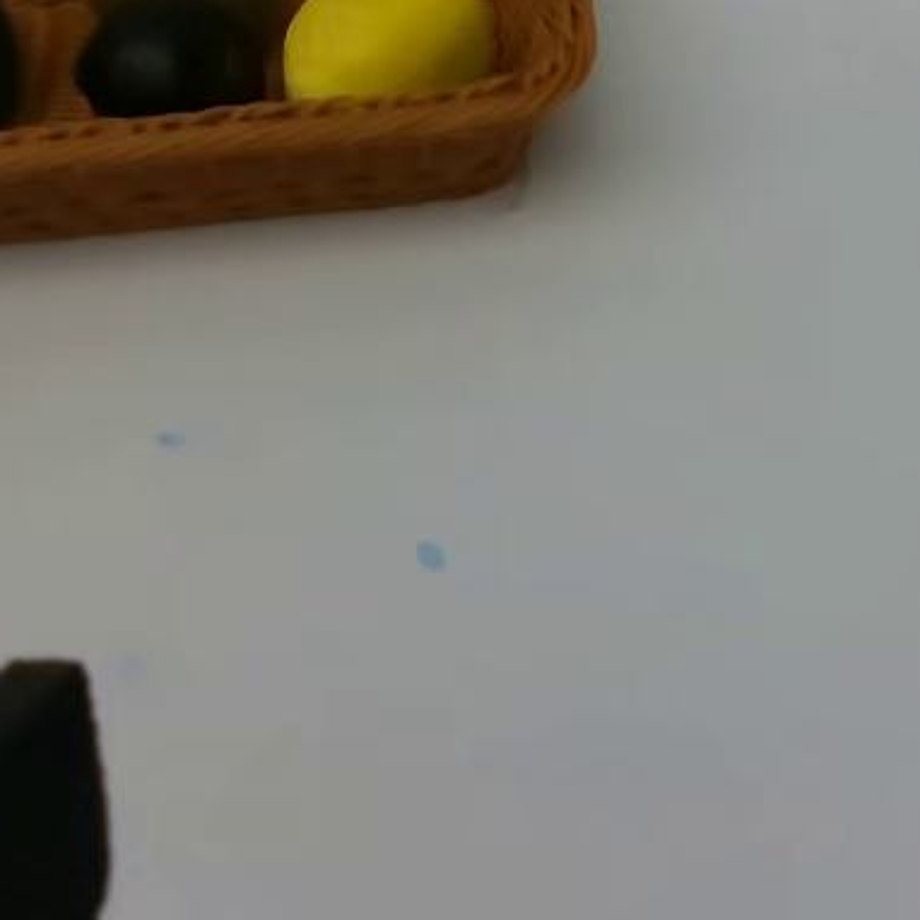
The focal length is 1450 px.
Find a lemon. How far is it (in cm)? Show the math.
Location: (398, 22)
Edges: (287, 36), (491, 16)
Span in pixels = sqrt((491 - 287)^2 + (36 - 16)^2) = 205 px
Real span ≈ 7.5 cm
Depth = focal length * real span / span in pixels = 1450 * 7.5 / 205 = 53.0 cm
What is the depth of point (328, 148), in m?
0.49
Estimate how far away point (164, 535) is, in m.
0.46
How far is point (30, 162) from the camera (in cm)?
47.8
